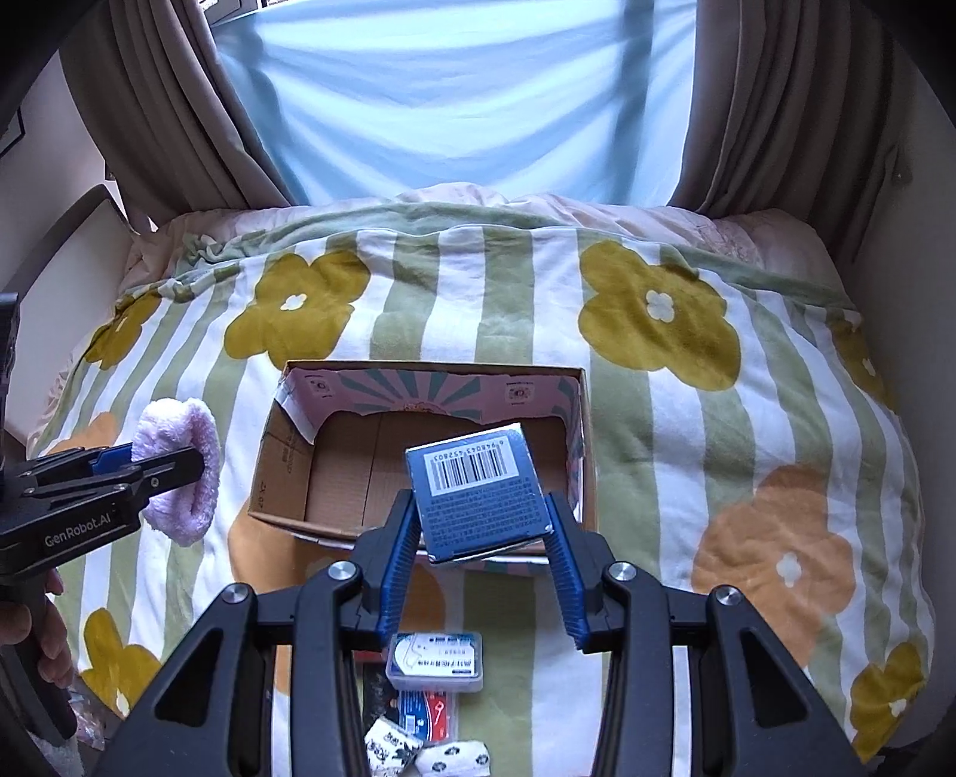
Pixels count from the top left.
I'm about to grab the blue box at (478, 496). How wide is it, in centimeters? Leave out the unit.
3.7
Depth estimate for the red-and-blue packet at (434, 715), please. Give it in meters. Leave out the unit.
0.254
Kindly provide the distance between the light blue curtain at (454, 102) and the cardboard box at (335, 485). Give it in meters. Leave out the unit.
0.852
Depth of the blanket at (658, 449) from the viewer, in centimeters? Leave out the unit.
38.2
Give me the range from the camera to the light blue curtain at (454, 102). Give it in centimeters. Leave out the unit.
64.0
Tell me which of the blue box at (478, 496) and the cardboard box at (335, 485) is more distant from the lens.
cardboard box
